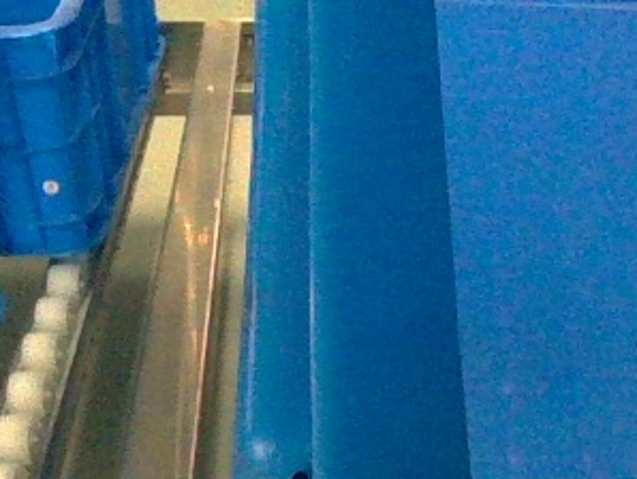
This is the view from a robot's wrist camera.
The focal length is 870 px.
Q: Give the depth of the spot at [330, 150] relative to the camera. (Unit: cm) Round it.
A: 9
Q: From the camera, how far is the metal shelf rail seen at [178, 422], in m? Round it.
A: 0.44
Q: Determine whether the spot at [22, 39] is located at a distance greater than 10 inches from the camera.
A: Yes.
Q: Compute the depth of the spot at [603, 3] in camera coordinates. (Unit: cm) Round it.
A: 33
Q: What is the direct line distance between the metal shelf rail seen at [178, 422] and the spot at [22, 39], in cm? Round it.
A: 24
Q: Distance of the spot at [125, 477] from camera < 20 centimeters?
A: No.
